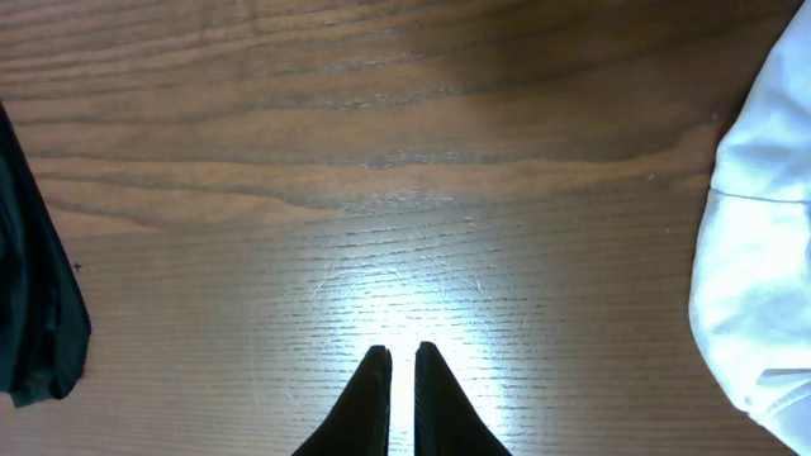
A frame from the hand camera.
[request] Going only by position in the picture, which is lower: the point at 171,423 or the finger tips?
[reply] the point at 171,423
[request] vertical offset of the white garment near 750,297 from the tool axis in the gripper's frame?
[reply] down by 2.1 cm
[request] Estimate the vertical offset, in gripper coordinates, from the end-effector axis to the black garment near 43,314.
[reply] down by 7.2 cm
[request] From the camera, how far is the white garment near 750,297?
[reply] 16.0 cm
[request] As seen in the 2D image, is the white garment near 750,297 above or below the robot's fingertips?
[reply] above
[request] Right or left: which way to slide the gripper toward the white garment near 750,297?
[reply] right
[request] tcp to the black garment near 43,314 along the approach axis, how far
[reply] 11.8 cm
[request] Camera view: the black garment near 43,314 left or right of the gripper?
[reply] left
